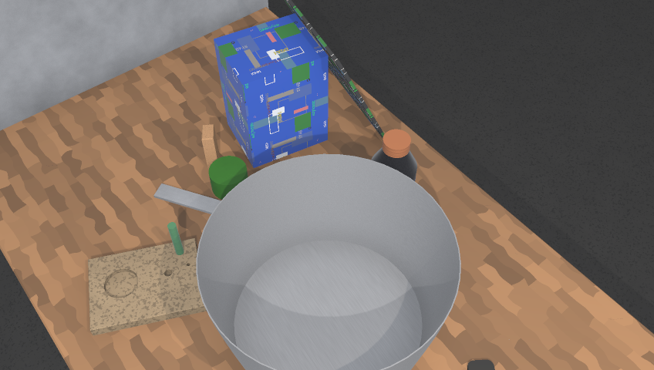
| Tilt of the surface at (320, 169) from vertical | 7 degrees |
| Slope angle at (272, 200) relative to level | 82 degrees |
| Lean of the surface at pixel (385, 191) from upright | 8 degrees |
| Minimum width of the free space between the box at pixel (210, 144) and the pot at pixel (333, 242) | 5.5 in |
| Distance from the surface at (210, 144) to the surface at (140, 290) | 7.8 in |
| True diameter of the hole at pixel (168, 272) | 0.4 in |
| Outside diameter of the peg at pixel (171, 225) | 0.4 in |
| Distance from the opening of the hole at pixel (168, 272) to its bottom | 0.3 in |
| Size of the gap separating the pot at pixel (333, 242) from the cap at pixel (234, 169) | 3.6 in |
